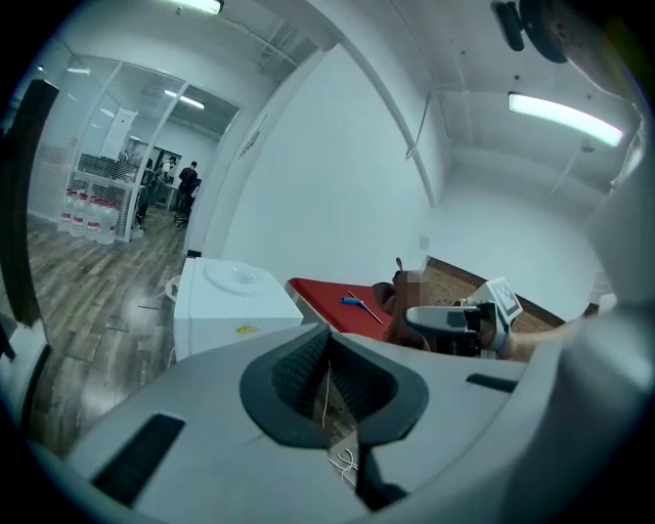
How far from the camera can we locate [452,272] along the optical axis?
1.93 meters

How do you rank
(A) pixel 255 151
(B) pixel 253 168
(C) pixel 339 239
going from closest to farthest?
(B) pixel 253 168, (A) pixel 255 151, (C) pixel 339 239

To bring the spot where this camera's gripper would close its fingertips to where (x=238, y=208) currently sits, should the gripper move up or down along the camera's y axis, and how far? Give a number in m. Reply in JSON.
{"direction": "up", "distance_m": 0.259}

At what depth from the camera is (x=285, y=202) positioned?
678 mm

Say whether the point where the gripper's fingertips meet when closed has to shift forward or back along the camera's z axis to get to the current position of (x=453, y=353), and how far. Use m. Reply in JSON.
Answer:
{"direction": "forward", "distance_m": 0.022}

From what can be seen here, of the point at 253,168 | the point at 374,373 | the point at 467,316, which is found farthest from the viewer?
the point at 253,168

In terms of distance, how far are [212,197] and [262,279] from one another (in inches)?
86.11

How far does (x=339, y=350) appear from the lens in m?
0.09

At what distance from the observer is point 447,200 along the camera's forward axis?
2004 millimetres

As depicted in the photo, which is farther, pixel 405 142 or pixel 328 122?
pixel 405 142

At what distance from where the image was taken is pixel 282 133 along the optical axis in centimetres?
53.8

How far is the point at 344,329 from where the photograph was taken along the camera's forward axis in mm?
584

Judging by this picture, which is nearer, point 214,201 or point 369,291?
point 369,291

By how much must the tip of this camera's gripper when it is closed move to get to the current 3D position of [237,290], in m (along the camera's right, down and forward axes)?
(-0.214, 0.018, 0.212)

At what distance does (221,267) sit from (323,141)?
29.00 inches

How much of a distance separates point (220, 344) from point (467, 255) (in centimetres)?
263.7

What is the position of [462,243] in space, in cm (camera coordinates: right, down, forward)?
(192.0, -22.7, 179.6)

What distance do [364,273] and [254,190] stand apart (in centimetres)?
112.0

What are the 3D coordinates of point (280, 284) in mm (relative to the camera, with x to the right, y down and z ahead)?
(-262, 140, 835)

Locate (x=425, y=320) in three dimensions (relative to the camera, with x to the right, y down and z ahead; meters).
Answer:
(0.114, 0.073, 0.156)

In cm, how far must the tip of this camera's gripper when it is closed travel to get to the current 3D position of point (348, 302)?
74.9

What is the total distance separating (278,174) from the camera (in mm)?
608

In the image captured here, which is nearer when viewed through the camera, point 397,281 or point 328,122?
point 397,281

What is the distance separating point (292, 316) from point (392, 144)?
135.9cm

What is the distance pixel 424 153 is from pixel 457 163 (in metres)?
1.53

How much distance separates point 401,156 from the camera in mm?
1127

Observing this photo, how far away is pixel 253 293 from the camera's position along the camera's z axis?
1.136ft
